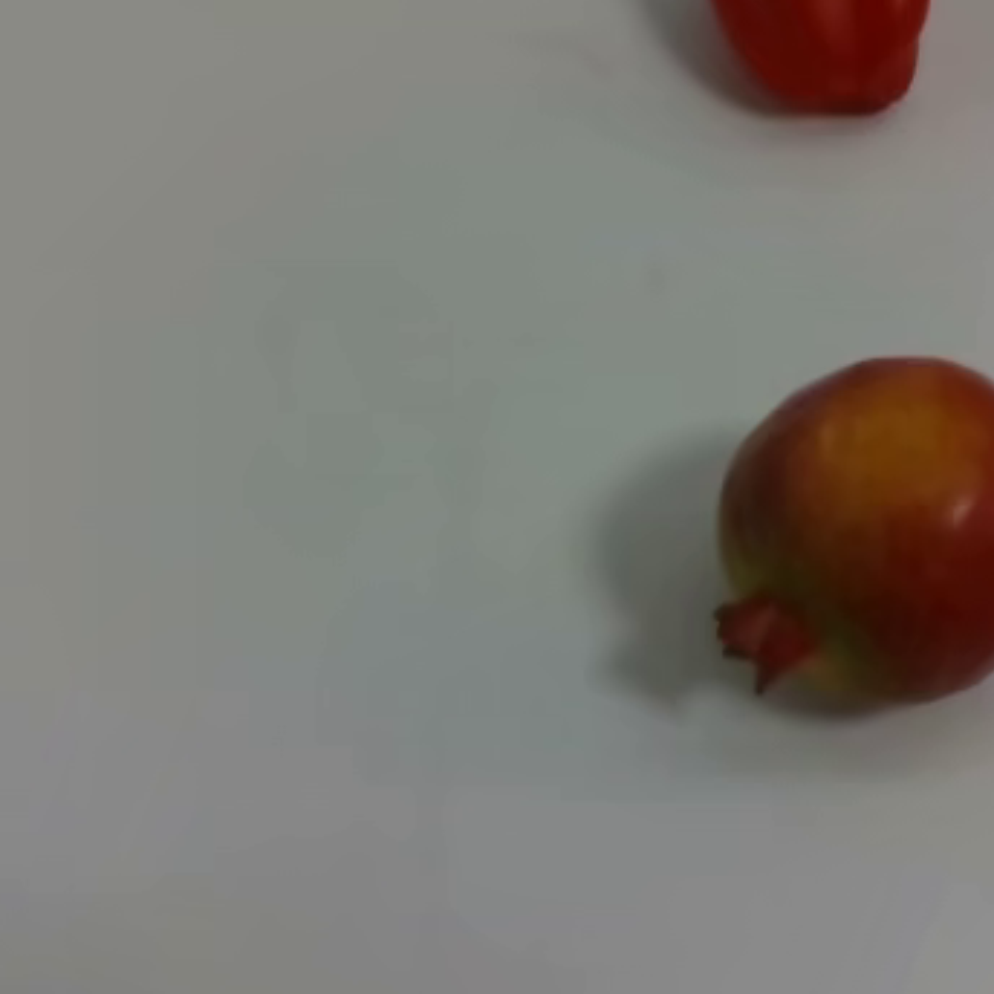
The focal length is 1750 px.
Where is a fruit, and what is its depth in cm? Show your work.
Location: (894, 510)
Opposite edges: (895, 359), (895, 700)
Size in pixels = 700 - 359 = 341 px
Actual size ~ 7.6 cm
Distance = focal length * actual size / size in pixels = 1750 * 7.6 / 341 = 39.0 cm
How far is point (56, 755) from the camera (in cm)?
40.9
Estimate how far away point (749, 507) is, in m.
0.390
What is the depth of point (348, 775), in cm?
40.4
